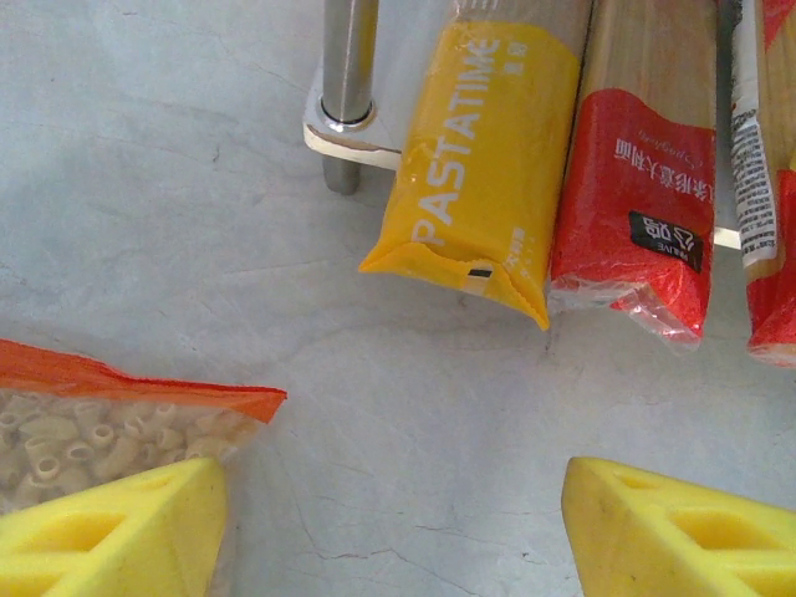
<question>If the photo is flipped horizontally, on which side of the red pack at 641,187 would the yellow pack at 479,163 appear: left or right?</question>
<answer>right</answer>
<question>If the yellow pack at 479,163 tows the red pack at 641,187 behind it, which way is the pair heading in the image, left or right?</question>
<answer>left</answer>
<question>Is the part of the orange bag at 100,424 lost if only the right half of the frame is kept?</question>
<answer>yes</answer>
